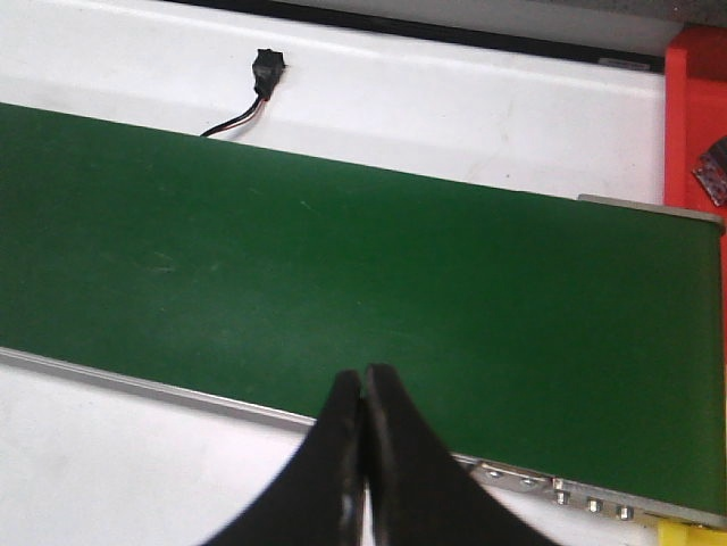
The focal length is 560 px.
1. Someone sees this photo directly on a screen. Which half, right or left, should they look at to find the part of the red tray at pixel (698, 51)?
Right
2. If the red tray at pixel (698, 51) were slid sideways to the nearer side edge of the photo, which edge would it reach, left or right?
Right
